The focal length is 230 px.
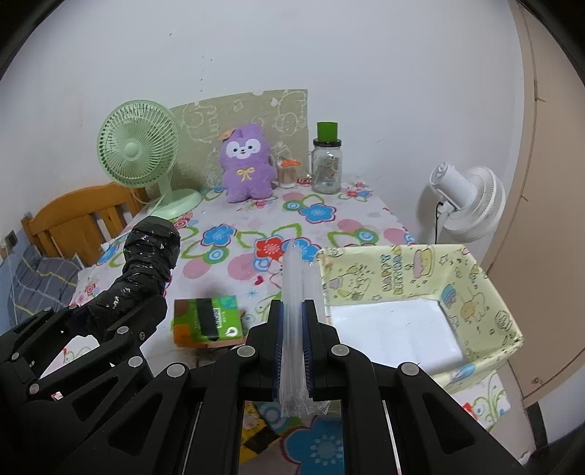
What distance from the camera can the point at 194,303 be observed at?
0.224 meters

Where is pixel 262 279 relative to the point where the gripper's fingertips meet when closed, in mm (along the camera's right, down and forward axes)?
(-44, 8, 210)

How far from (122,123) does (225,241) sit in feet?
1.191

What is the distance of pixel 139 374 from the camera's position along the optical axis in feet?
0.200

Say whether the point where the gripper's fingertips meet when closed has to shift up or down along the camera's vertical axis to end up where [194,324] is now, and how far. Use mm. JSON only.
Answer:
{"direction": "down", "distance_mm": 38}

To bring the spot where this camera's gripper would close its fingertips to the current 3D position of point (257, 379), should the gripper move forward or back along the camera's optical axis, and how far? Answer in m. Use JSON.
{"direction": "back", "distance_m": 0.063}

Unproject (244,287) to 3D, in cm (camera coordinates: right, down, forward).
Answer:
(-6.9, 5.5, 32.7)

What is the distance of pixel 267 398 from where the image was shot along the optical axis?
0.063m

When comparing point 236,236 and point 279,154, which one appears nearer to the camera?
point 236,236

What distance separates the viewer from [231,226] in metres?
0.468

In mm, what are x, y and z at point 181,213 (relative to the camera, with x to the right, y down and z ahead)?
(-286, -97, 535)

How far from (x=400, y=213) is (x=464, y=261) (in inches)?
24.88

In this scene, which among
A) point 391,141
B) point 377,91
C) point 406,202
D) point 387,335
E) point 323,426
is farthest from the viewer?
point 406,202

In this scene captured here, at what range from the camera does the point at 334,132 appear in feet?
1.588

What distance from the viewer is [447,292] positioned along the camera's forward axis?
24.3 cm

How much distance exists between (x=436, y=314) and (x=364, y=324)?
0.352 feet

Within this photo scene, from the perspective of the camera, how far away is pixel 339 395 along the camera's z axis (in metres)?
0.063

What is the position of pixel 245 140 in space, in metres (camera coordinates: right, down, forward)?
(-0.120, -0.290, 0.539)

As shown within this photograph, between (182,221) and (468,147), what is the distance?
1041 mm

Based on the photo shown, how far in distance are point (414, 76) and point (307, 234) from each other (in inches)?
25.42

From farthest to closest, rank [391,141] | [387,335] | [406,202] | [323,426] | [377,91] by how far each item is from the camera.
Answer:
1. [406,202]
2. [391,141]
3. [377,91]
4. [387,335]
5. [323,426]

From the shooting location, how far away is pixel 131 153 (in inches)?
14.28

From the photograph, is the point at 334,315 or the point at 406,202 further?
the point at 406,202

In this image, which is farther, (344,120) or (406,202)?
(406,202)

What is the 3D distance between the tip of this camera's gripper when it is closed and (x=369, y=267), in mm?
137

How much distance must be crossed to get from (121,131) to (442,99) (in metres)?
0.953

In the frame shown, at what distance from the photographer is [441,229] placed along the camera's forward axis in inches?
25.89
